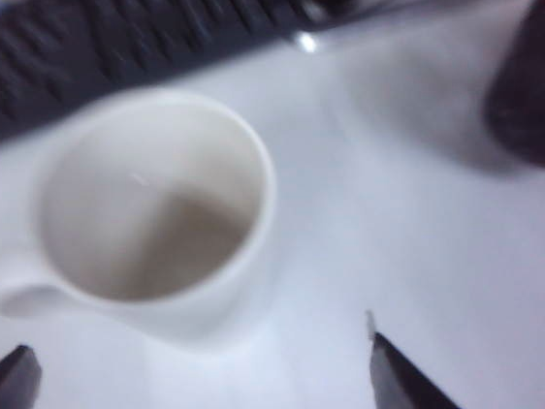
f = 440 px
**Is the breadth of the white cup seen at x=155, y=196 smaller than 100 millimetres?
[A] Yes
[B] No**
[A]

**For this image, determine the depth of the white cup seen at x=155, y=196.
[A] 961 millimetres
[B] 217 millimetres
[C] 456 millimetres**
[B]

